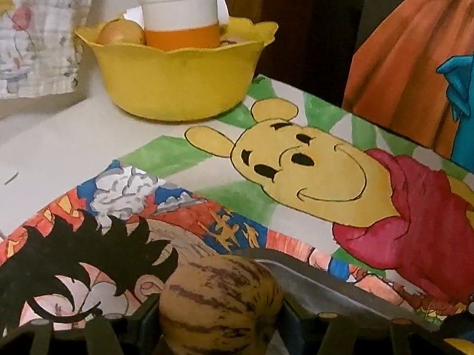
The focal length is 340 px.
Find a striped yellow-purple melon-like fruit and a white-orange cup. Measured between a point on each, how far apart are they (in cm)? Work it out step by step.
Striped yellow-purple melon-like fruit: pixel (220, 309), depth ≈ 12.1 cm
White-orange cup: pixel (179, 13), depth ≈ 27.9 cm
Offset in the image plane ≈ 23.4 cm
Depth offset = 27.9 - 12.1 = 15.8 cm
Distance = sqrt(offset in the image plane^2 + depth offset^2) = sqrt(23.4^2 + 15.8^2) = 28.2 cm
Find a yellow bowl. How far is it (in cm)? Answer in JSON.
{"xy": [179, 86], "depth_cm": 30.0}
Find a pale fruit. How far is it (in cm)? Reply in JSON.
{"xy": [122, 33], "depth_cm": 30.1}
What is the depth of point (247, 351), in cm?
12.4
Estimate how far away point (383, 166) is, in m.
0.330
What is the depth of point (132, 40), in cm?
30.4
